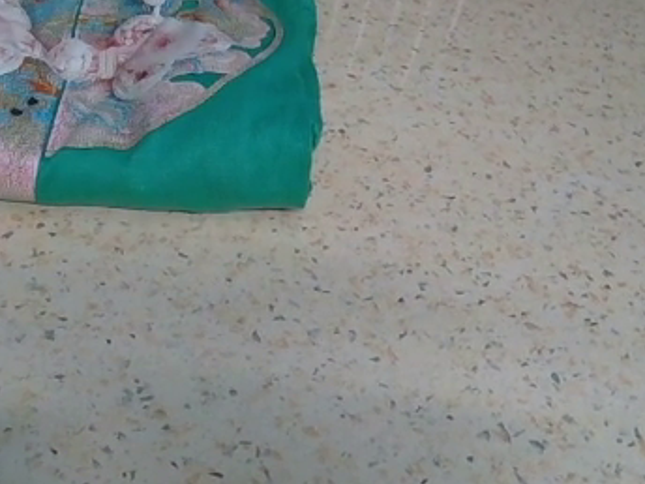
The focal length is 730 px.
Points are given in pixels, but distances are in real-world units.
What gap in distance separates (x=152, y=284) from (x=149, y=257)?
11 millimetres

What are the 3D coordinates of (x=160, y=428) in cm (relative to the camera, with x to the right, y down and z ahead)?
(-4.3, 4.9, 18.7)

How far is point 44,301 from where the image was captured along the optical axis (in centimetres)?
20.8

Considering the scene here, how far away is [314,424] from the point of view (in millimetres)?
198

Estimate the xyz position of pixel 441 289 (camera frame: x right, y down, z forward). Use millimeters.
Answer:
(38, 16, 244)

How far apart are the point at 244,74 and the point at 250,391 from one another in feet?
0.357

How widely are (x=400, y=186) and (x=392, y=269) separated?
0.044m

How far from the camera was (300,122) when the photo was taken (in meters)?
0.239

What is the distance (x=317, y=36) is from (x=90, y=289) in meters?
0.186

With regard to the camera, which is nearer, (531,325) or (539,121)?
(531,325)

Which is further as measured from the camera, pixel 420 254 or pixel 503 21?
pixel 503 21

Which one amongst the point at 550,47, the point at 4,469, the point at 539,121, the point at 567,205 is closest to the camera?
the point at 4,469

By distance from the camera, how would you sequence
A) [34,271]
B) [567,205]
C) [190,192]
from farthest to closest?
[567,205] > [190,192] > [34,271]

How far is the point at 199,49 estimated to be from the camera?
0.827ft

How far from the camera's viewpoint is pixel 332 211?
261 millimetres

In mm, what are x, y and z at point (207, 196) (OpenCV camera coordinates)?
(-38, -15, 238)

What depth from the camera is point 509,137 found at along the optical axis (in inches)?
12.38

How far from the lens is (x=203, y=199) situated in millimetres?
239

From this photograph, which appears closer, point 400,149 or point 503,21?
point 400,149

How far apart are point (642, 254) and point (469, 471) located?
4.77 inches

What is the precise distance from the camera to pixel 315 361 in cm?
21.3

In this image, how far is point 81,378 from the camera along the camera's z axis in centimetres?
19.3

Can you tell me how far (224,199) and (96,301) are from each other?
0.055m
